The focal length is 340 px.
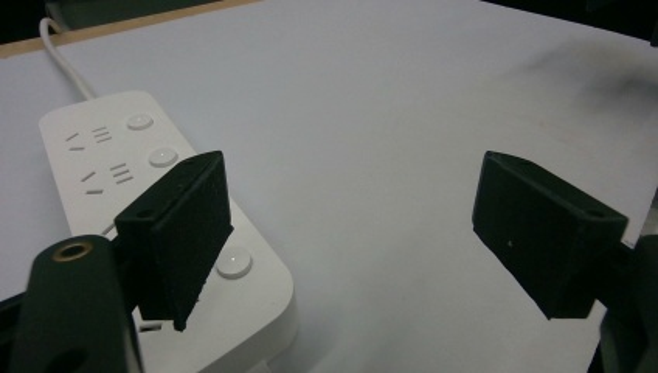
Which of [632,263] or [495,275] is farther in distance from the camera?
[495,275]

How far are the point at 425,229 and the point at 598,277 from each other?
0.129m

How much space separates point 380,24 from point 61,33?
41.9 cm

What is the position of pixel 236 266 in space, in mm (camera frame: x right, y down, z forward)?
(-38, 33, 140)

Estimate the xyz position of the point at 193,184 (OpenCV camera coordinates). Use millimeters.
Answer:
(-34, -1, 85)

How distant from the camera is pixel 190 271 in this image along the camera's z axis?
0.263 ft

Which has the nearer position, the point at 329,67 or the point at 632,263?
the point at 632,263

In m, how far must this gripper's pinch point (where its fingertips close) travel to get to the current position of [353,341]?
0.086

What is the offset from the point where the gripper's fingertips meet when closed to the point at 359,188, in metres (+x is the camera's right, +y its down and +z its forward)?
(0.015, 0.006, 0.116)

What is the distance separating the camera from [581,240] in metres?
0.070

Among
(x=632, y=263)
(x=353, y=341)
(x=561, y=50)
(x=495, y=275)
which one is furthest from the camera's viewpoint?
(x=561, y=50)

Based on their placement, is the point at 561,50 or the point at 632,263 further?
the point at 561,50

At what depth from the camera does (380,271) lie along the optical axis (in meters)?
0.178

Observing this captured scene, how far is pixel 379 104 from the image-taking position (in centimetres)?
30.4

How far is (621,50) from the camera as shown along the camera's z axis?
1.379 ft

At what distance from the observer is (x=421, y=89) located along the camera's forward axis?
1.076 ft

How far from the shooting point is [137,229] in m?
0.068

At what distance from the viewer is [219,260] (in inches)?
5.55

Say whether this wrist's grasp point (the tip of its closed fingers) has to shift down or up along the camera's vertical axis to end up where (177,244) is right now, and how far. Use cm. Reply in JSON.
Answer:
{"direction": "down", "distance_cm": 1.8}

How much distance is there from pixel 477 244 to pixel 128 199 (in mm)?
187

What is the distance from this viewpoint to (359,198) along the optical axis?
217mm

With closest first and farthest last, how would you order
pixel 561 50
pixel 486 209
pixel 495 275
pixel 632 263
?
pixel 632 263, pixel 486 209, pixel 495 275, pixel 561 50

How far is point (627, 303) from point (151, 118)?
23.3 centimetres

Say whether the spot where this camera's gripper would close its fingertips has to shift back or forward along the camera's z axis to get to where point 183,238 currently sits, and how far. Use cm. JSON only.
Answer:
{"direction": "back", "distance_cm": 3.0}

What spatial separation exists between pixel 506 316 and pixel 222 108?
0.255 m

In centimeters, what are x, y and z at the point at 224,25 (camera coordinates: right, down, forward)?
(-13.6, -20.8, 43.4)
